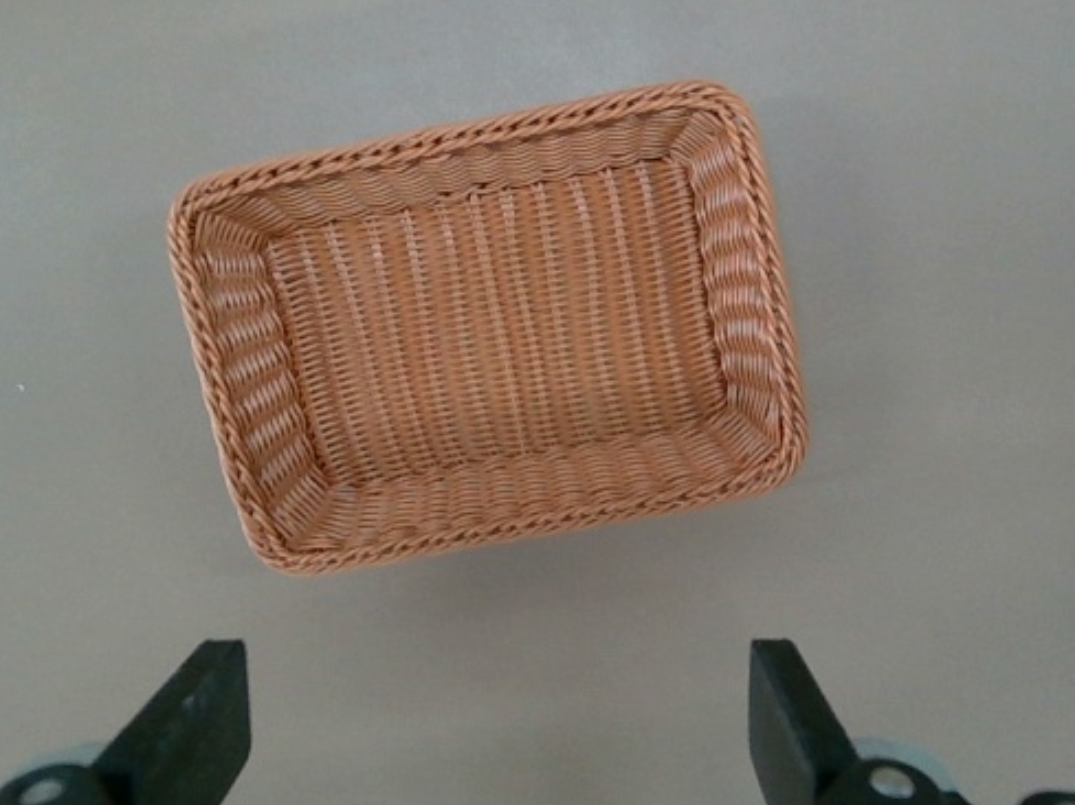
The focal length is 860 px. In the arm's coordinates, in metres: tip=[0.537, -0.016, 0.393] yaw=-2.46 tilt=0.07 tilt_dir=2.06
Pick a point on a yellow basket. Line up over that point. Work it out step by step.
Yellow basket: pixel (511, 326)
Where the gripper would land: (546, 340)
Gap right in the picture ≈ -0.022 m
Gap up in the picture ≈ 0.010 m
Picture right, in the arm's axes = (cos(yaw), sin(yaw)) = (cos(-2.46), sin(-2.46)) = (-0.777, -0.630)
Picture up, in the arm's axes = (-sin(yaw), cos(yaw)) = (0.630, -0.777)
Move = gap right × picture right + gap up × picture up = -0.022 × (-0.777, -0.630) + 0.010 × (0.630, -0.777) = (0.023, 0.006) m
Goal = tip + move = (0.537, -0.016) + (0.023, 0.006) = (0.560, -0.010) m
Length of the move = √(0.023² + 0.006²) = 0.024 m
Lined up already (within 0.02 m)? 0.024 ≥ 0.02, so no
